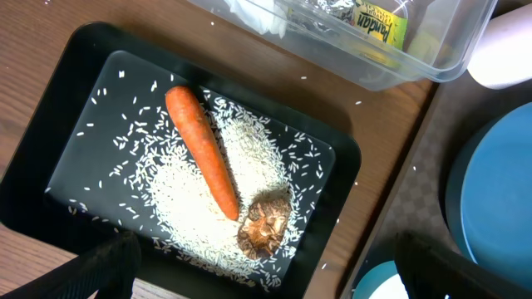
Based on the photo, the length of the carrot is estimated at 12.7 centimeters.
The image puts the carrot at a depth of 24.1 centimeters.
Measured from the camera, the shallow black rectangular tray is 24.3 centimeters away.
